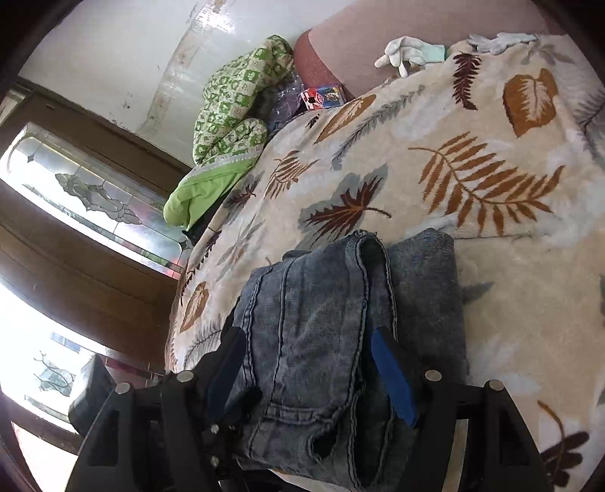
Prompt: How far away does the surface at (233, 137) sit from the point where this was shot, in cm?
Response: Depth: 55.9 centimetres.

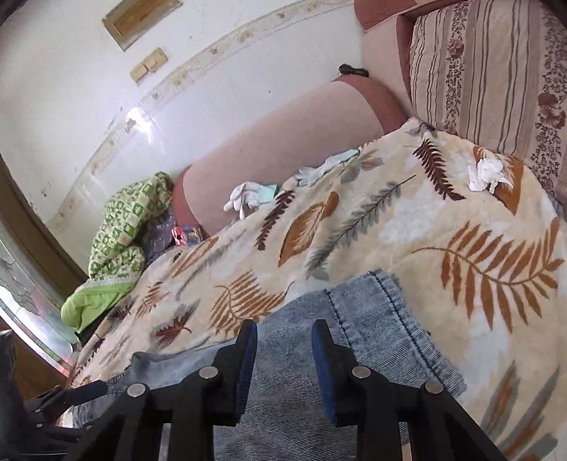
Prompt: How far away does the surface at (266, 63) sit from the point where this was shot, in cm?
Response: Depth: 78.5 centimetres.

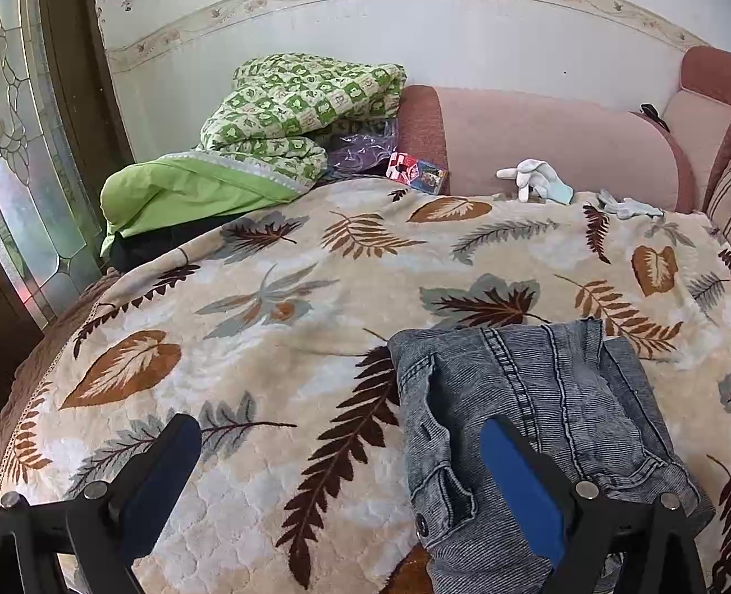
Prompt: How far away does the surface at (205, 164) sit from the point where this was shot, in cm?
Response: Depth: 50.6 centimetres.

